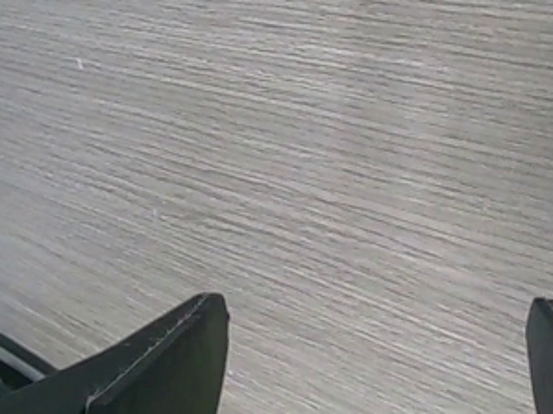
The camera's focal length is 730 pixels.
Which one is more distant from the lens: the surface at (426, 304) or the surface at (198, 304)?
the surface at (426, 304)

Looking at this photo, would you say the surface at (435, 189) is nearer to the camera than the surface at (19, 4)? True or false?
true

How far from the surface at (89, 383) is the surface at (198, 304)? Say it as you would aloud.
four centimetres

Distance of the surface at (89, 383) from the lens? Say it as you would aloud.
ten centimetres

